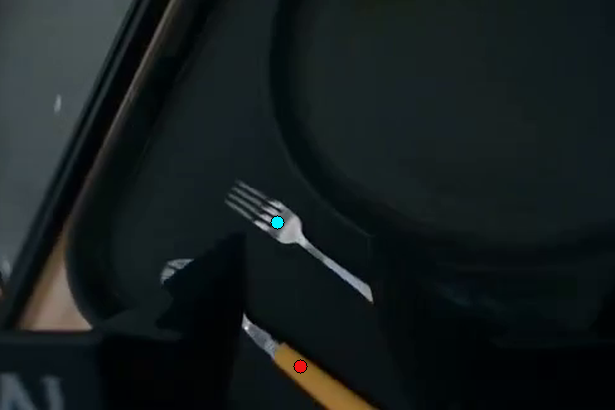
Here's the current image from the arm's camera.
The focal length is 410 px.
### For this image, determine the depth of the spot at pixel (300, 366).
24.6 centimeters

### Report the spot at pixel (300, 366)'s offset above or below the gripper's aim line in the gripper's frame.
13.0 centimeters down

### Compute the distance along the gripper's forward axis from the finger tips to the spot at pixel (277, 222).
14.6 centimeters

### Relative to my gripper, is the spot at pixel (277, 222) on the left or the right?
Left

